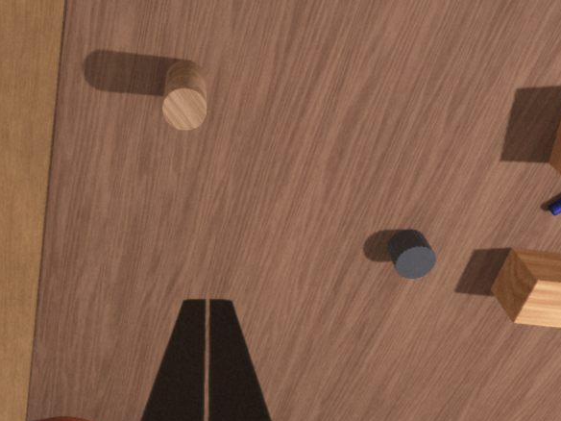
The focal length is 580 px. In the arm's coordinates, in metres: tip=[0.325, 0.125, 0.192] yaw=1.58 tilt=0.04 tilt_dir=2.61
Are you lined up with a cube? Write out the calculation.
Cube: pixel (538, 287)
Going straight down, the gripper lands at: (202, 35)
Gap right in the image ≈ 0.242 m
Gap up in the image ≈ -0.162 m
Image right, in the arm's axes = (cos(yaw), sin(yaw)) = (cos(1.58), sin(1.58)) = (-0.009, 1.000)
Image up, in the arm's axes = (-sin(yaw), cos(yaw)) = (-1.000, -0.009)
Move = gap right × image right + gap up × image up = 0.242 × (-0.009, 1.000) + (-0.162) × (-1.000, -0.009) = (0.160, 0.243) m
Goal = tip + move = (0.325, 0.125) + (0.160, 0.243) = (0.485, 0.368) m
Distance to move = √(0.160² + 0.243²) = 0.291 m
Lined up (within 0.02 m)? 0.291 ≥ 0.02, so no
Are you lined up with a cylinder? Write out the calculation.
Cylinder: pixel (184, 95)
Going straight down, the gripper lands at: (202, 35)
Gap right in the image ≈ -0.009 m
Gap up in the image ≈ -0.019 m
Image right, in the arm's axes = (cos(yaw), sin(yaw)) = (cos(1.58), sin(1.58)) = (-0.009, 1.000)
Image up, in the arm's axes = (-sin(yaw), cos(yaw)) = (-1.000, -0.009)
Move = gap right × image right + gap up × image up = -0.009 × (-0.009, 1.000) + (-0.019) × (-1.000, -0.009) = (0.019, -0.009) m
Goal = tip + move = (0.325, 0.125) + (0.019, -0.009) = (0.344, 0.116) m
Distance to move = √(0.019² + (-0.009)²) = 0.021 m
Lined up (within 0.02 m)? 0.021 ≥ 0.02, so no
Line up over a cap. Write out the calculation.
Cap: pixel (411, 254)
Going straight down, the gripper lands at: (202, 35)
Gap right in the image ≈ 0.152 m
Gap up in the image ≈ -0.146 m
Image right, in the arm's axes = (cos(yaw), sin(yaw)) = (cos(1.58), sin(1.58)) = (-0.009, 1.000)
Image up, in the arm's axes = (-sin(yaw), cos(yaw)) = (-1.000, -0.009)
Move = gap right × image right + gap up × image up = 0.152 × (-0.009, 1.000) + (-0.146) × (-1.000, -0.009) = (0.145, 0.153) m
Goal = tip + move = (0.325, 0.125) + (0.145, 0.153) = (0.470, 0.278) m
Distance to move = √(0.145² + 0.153²) = 0.211 m
Lined up already (within 0.02 m)? 0.211 ≥ 0.02, so no
